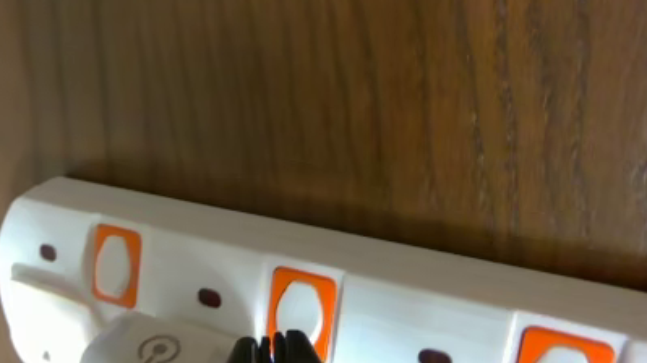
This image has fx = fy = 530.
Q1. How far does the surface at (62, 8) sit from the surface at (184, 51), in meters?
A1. 0.042 m

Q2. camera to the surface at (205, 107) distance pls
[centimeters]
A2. 13.8 cm

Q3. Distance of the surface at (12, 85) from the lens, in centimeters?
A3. 15.9 cm

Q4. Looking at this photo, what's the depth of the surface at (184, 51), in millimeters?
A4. 134 mm

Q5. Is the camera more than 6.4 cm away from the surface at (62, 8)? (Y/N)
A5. Y

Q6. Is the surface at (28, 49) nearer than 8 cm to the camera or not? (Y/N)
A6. N

